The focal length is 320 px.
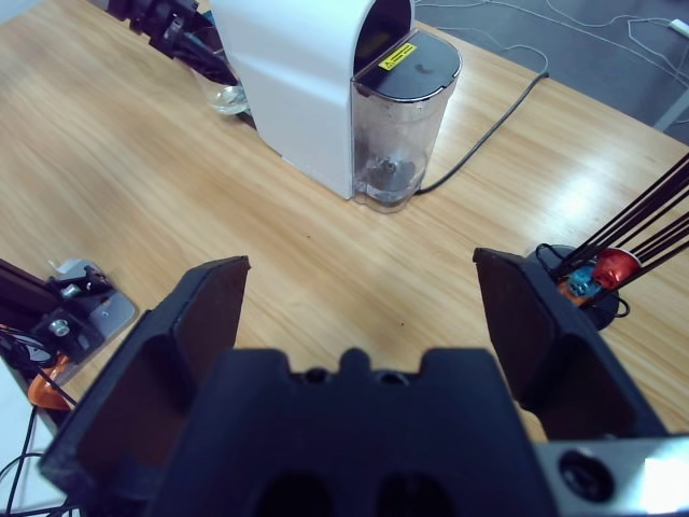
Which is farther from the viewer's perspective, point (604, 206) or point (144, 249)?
point (604, 206)

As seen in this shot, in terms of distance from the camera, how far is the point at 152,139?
48.1 cm

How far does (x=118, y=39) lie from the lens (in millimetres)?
597

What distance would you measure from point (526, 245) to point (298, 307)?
11.55 inches

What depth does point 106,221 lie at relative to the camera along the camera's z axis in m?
0.42

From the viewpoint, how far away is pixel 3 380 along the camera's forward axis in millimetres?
330

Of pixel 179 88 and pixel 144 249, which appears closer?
pixel 144 249

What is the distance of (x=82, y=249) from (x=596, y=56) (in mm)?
2505

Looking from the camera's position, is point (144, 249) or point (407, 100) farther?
point (144, 249)

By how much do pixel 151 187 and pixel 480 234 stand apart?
449mm

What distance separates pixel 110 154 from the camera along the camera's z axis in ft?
1.53

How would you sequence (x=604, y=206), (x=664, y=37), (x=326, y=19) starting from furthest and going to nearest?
(x=664, y=37), (x=604, y=206), (x=326, y=19)

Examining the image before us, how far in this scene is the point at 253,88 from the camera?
15.26 inches

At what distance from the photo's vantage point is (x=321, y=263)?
391 mm

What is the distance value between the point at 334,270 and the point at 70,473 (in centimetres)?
33.9

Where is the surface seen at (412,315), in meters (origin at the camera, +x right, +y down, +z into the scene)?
(0.068, 0.046, 0.363)

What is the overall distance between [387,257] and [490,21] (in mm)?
2280

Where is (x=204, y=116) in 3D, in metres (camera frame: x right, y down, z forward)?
(-0.235, -0.248, 0.502)

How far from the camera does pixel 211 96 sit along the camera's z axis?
469mm

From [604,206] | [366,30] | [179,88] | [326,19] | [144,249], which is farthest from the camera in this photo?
[179,88]

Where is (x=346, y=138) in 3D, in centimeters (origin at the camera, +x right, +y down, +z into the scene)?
(-0.8, -14.2, 33.5)

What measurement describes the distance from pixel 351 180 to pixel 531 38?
85.63 inches

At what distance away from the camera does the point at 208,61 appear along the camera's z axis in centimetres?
37.7
